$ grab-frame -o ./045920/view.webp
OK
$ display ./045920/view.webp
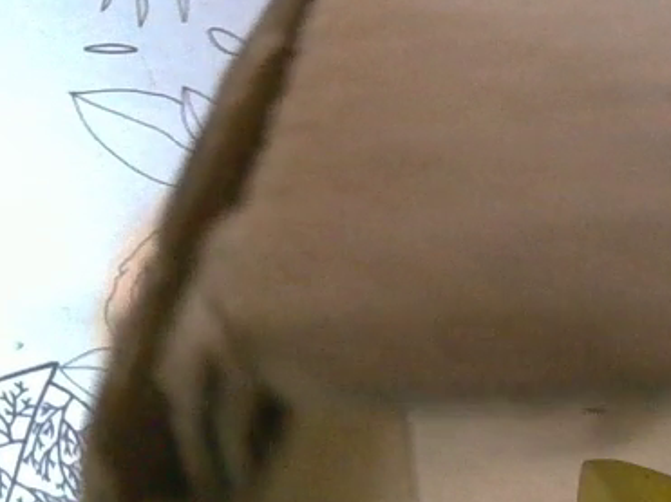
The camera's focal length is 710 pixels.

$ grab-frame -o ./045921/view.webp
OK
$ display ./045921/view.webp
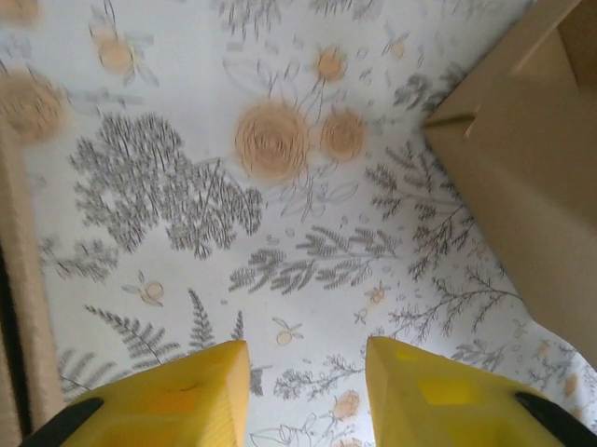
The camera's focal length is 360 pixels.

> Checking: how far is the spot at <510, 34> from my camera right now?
It's about 23.7cm away.
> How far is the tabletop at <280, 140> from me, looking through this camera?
Approximately 18.7cm.
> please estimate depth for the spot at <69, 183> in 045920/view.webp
Around 12.1cm.
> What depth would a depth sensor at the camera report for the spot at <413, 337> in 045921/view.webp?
It's roughly 24.1cm from the lens.
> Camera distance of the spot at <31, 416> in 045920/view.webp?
About 12.7cm from the camera.
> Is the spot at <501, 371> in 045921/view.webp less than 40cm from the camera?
yes
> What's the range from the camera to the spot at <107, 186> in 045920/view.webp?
It's roughly 12.2cm from the lens.
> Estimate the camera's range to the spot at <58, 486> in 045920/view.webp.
12.9cm.
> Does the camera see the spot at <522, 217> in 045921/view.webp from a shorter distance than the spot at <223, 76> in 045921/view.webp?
no
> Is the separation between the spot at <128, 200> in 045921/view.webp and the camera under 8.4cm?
no
